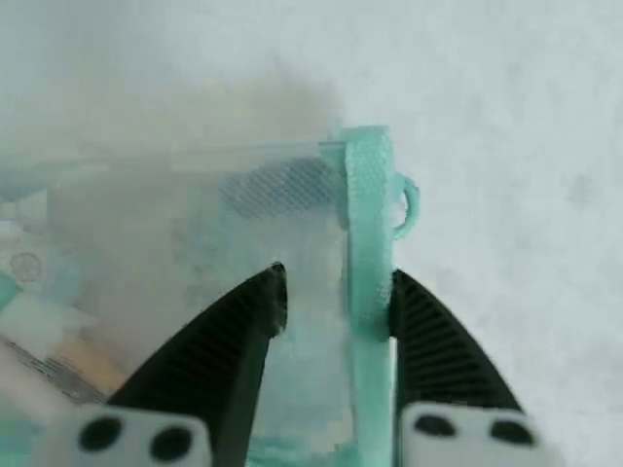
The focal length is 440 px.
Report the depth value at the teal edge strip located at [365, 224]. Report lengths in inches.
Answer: The depth is 4.8 inches.
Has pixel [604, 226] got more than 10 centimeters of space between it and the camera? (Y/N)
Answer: Y
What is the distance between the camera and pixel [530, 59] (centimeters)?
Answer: I'd estimate 14.7 centimeters.
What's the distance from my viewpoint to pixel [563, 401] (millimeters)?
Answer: 174 millimeters from the camera.
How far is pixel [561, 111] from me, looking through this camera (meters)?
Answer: Around 0.150 meters.
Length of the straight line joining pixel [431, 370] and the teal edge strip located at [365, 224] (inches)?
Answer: Roughly 1.7 inches.
